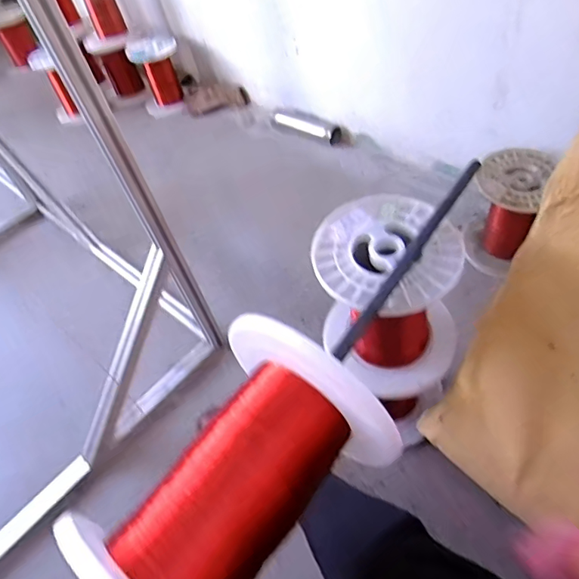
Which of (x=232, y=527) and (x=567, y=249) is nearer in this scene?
(x=232, y=527)

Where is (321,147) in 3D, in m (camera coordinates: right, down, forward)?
(0.100, -0.435, 1.423)

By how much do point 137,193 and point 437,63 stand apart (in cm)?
78.4

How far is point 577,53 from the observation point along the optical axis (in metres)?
0.841

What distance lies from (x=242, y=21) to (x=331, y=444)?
1.359m

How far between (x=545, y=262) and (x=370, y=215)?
0.239 meters

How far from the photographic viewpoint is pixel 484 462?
70.4 cm

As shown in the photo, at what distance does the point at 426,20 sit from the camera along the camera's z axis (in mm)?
1041

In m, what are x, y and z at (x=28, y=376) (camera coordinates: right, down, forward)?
(-0.596, 0.192, 1.199)

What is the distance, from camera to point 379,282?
1.994 feet

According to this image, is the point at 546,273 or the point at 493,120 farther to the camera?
the point at 493,120

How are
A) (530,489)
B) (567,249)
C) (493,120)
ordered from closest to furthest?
1. (567,249)
2. (530,489)
3. (493,120)

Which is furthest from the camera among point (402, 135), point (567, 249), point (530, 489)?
point (402, 135)

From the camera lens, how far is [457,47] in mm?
1017

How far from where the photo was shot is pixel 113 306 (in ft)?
4.082

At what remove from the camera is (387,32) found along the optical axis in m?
1.137

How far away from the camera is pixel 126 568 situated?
400mm

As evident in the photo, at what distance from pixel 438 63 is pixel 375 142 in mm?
326

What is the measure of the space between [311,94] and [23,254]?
0.945m

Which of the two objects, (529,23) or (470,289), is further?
(470,289)

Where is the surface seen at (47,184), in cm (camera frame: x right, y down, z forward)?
(-62.6, -27.9, 129.7)

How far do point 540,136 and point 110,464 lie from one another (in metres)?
1.181

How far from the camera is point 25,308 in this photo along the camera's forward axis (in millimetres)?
1313
